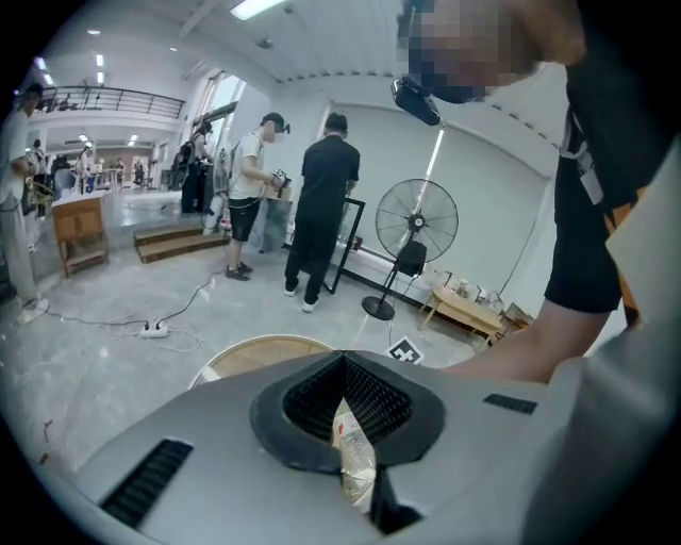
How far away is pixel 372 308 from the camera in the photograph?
5.775ft

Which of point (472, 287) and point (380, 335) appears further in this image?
point (472, 287)

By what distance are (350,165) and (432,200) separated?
2.607ft

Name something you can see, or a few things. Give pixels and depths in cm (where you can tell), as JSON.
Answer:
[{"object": "crumpled pale plastic packet", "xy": [354, 469]}, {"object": "low wooden table", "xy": [469, 308], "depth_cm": 149.6}]

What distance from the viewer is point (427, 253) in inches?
56.12

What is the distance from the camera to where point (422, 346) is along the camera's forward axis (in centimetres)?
142.3

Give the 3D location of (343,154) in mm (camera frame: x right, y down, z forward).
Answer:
(20, -839, 997)

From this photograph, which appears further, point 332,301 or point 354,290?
point 354,290

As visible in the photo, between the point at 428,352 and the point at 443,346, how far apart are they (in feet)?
1.01

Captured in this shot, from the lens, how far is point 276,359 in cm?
57.2

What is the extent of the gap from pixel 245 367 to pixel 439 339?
76.27 inches

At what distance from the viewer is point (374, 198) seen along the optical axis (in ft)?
7.07

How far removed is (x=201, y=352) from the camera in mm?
729

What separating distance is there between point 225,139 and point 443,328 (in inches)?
121.43

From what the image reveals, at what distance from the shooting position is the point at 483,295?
1739mm

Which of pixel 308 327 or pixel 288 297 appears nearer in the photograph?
pixel 308 327

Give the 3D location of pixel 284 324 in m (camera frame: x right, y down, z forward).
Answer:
(-0.452, 0.432, 1.212)

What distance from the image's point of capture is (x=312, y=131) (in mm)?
1877
